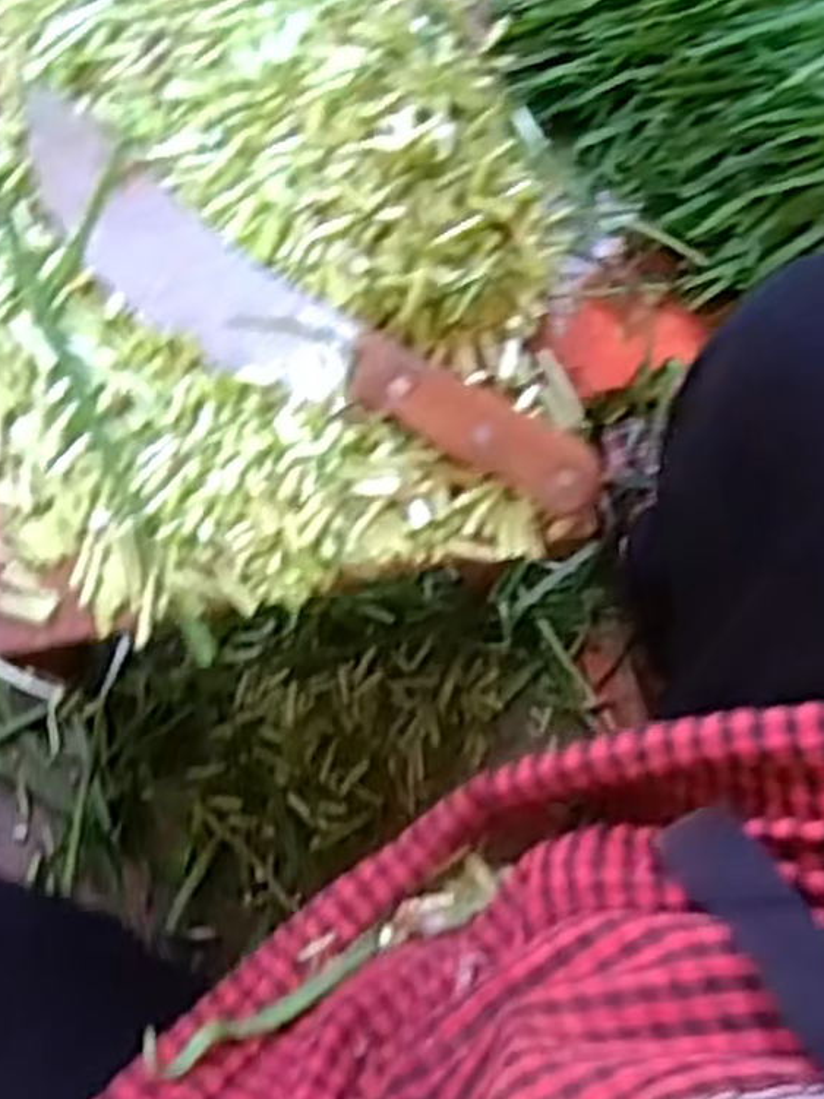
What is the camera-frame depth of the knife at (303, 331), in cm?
51.7
